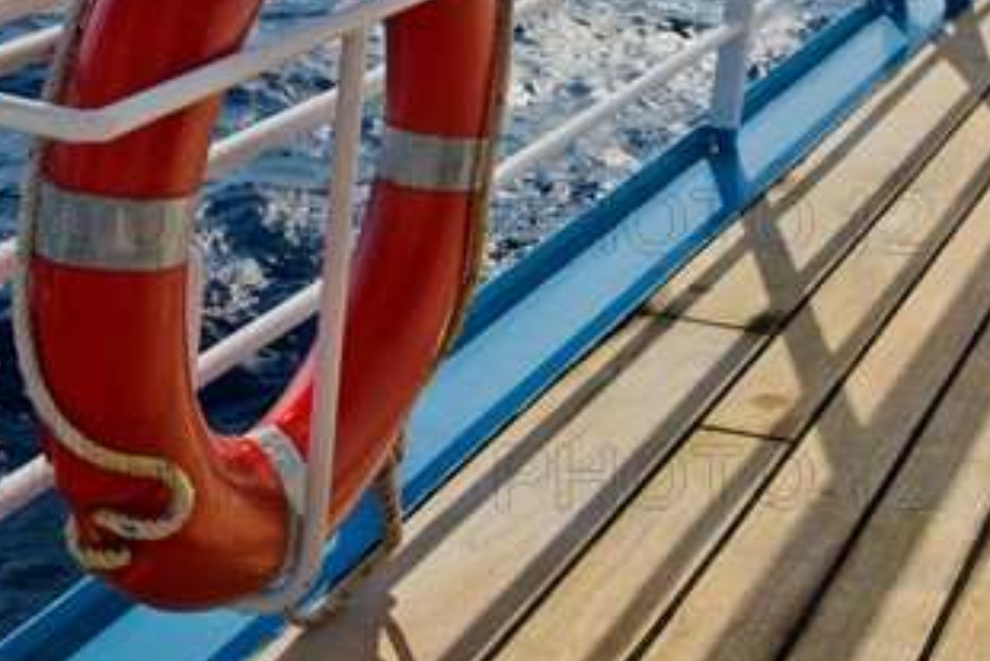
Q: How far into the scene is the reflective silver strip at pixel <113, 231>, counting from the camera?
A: About 113.1 inches from the camera.
